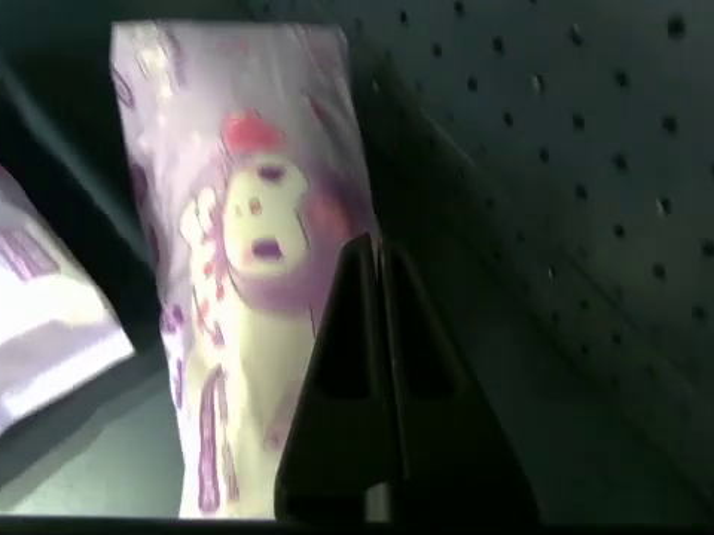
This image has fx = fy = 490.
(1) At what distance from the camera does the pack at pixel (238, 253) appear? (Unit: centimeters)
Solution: ~15.1 cm.
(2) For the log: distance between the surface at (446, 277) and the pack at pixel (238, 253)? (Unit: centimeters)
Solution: ~16.6 cm.
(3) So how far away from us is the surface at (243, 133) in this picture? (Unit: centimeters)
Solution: ~16.2 cm.
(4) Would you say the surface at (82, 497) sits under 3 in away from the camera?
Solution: No.
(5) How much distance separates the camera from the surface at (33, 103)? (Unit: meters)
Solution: ~0.286 m.
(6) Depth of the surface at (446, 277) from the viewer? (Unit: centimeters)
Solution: ~29.1 cm.
